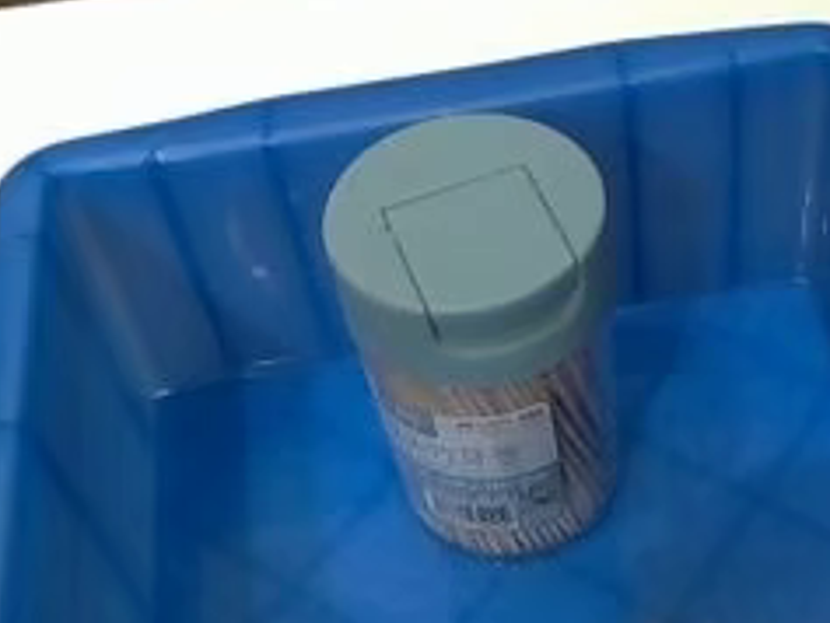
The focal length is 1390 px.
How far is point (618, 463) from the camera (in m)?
0.29
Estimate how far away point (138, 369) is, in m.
0.29
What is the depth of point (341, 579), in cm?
27.4
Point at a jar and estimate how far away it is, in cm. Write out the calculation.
Position in the image: (464, 232)
Endpoints: (359, 345), (603, 327)
Size in pixels = √((603 − 359)² + (345 − 327)²) = 245 px
Physical size ≈ 4.1 cm
Distance from the camera = focal length × physical size / size in pixels = 1390 × 4.1 / 245 = 23.3 cm
